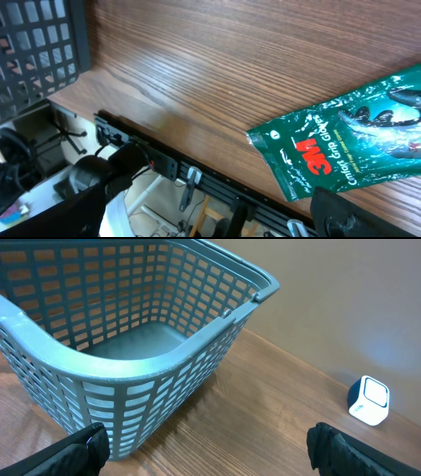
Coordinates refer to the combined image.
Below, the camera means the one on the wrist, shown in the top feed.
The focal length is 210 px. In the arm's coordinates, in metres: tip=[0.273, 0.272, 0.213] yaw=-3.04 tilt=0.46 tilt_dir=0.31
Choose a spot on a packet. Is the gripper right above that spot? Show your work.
Packet: pixel (348, 148)
Going straight down, the gripper lands at: (286, 66)
Error right in the image ≈ 0.094 m
Error up in the image ≈ -0.087 m
Image right, in the arm's axes = (cos(yaw), sin(yaw)) = (cos(-3.04), sin(-3.04)) = (-0.995, -0.101)
Image up, in the arm's axes = (-sin(yaw), cos(yaw)) = (0.101, -0.995)
Move = error right × image right + error up × image up = 0.094 × (-0.995, -0.101) + (-0.087) × (0.101, -0.995) = (-0.102, 0.077) m
Goal = tip + move = (0.273, 0.272) + (-0.102, 0.077) = (0.171, 0.349) m
Distance to move = √((-0.102)² + 0.077²) = 0.128 m
Lined up (within 0.02 m)? 0.128 ≥ 0.02, so no
